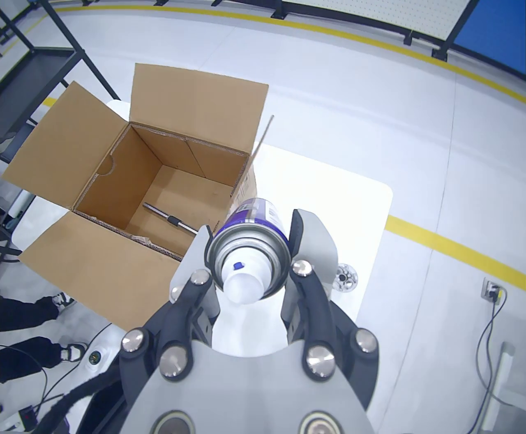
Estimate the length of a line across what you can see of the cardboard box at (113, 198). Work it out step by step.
True size ≈ 46.5 cm
Edges: (47, 280), (215, 74)
Size in the image = √((215 − 47)² + (280 − 74)²) = 266 px
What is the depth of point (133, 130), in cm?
45.8
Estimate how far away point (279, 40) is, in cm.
172.9
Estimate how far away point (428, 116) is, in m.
1.330
